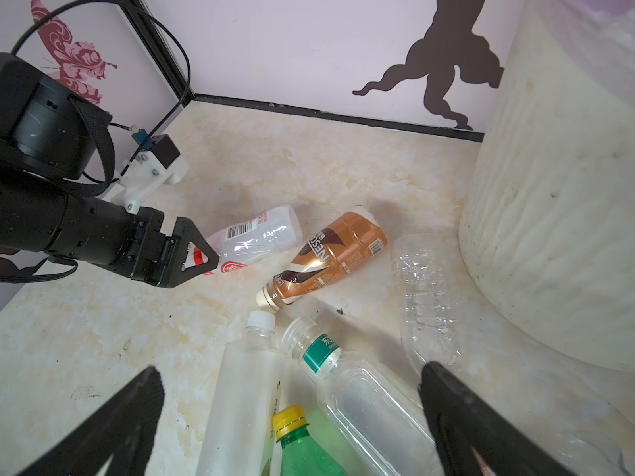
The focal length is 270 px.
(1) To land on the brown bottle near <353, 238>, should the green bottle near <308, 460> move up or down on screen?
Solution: up
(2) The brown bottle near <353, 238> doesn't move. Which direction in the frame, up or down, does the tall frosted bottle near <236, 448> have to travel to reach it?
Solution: up
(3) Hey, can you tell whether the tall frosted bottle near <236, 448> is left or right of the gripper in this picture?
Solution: left
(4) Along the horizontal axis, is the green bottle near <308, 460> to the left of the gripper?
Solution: no
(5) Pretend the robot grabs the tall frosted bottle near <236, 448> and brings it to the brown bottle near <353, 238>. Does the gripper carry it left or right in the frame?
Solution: right
